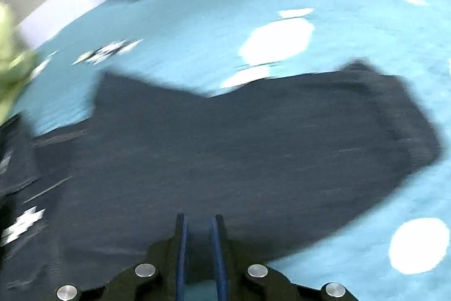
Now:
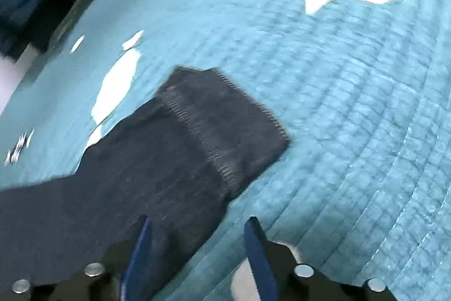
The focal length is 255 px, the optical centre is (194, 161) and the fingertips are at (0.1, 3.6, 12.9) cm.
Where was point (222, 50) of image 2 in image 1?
[395, 67]
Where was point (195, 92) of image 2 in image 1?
[395, 87]
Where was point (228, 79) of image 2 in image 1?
[409, 92]
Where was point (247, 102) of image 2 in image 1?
[421, 115]
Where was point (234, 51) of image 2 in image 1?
[404, 73]
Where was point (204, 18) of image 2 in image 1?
[375, 32]
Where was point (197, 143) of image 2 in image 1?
[394, 124]
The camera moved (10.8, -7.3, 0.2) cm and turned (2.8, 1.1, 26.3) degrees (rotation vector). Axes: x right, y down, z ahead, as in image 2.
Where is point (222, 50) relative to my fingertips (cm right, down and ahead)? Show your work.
In image 1: (395, 67)
Lens distortion: too large to triangulate
Estimated depth ~ 17.2 cm
Right of the camera ~ 2.1 cm
Down from the camera ~ -8.1 cm
From the fingertips = (right, down, depth) - fingertips = (2.1, -8.1, 17.2) - (0.1, 3.6, 12.9) = (2.0, -11.7, 4.3) cm
Between the fingers? no
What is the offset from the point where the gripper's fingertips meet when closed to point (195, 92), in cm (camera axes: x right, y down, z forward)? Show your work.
In image 1: (395, 87)
Lens distortion: too large to triangulate
Estimated depth ~ 17.2 cm
Right of the camera = (x - centre x) * depth / focal length = (195 - 194) * 17.2 / 255 = 0.1 cm
Down from the camera = (y - centre y) * depth / focal length = (92 - 161) * 17.2 / 255 = -4.7 cm
From the fingertips = (right, down, depth) - fingertips = (0.1, -4.7, 17.2) - (0.1, 3.6, 12.9) = (0.0, -8.3, 4.3) cm
Between the fingers? no
